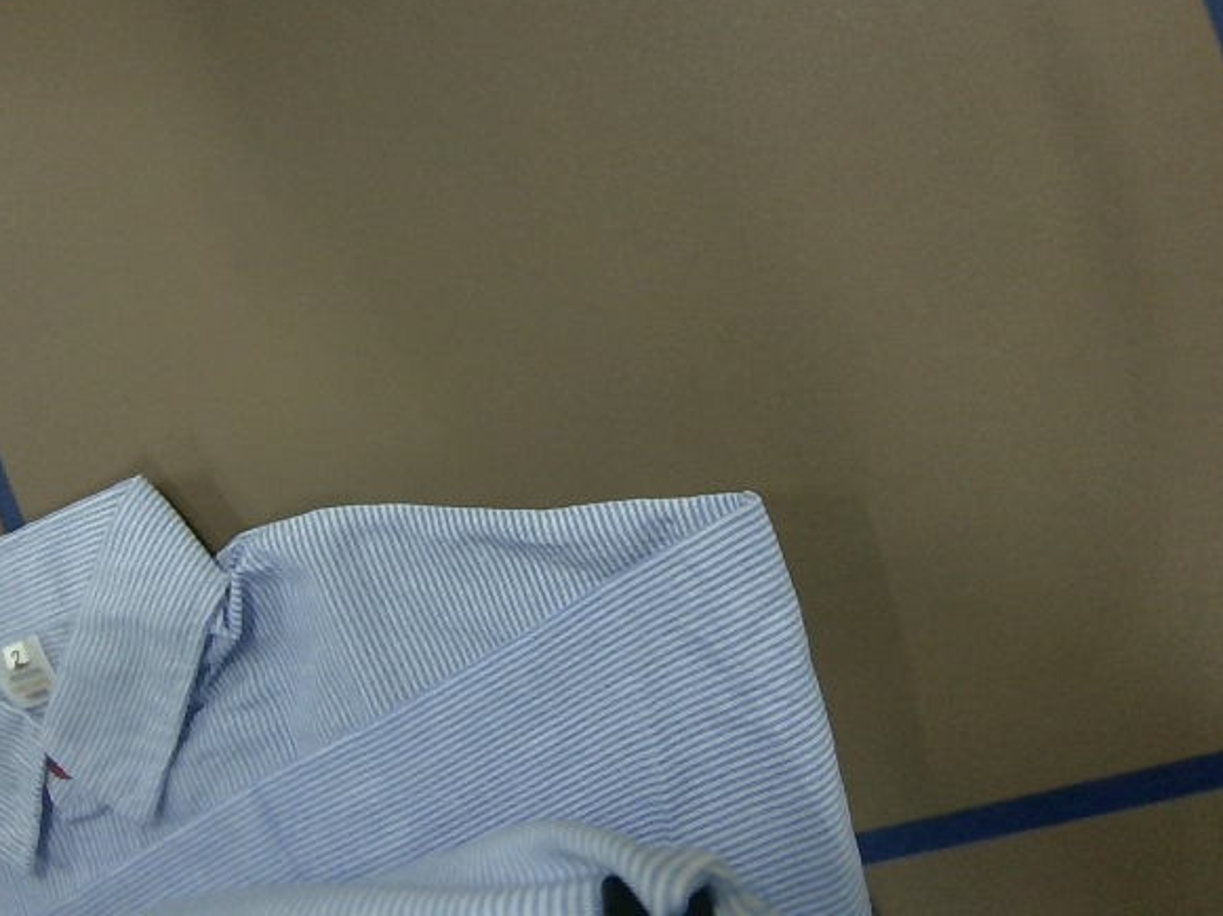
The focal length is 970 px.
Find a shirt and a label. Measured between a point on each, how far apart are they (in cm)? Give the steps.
Shirt: pixel (327, 700), depth ~ 30.8 cm
Label: pixel (24, 672), depth ~ 34.4 cm
Offset in the image plane ~ 11.6 cm
Depth offset = 34.4 - 30.8 = 3.6 cm
Distance = sqrt(offset in the image plane**2 + depth offset**2) = sqrt(11.6**2 + 3.6**2) = 12.1 cm
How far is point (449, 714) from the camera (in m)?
0.300
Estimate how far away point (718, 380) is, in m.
0.273
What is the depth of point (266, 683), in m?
0.318
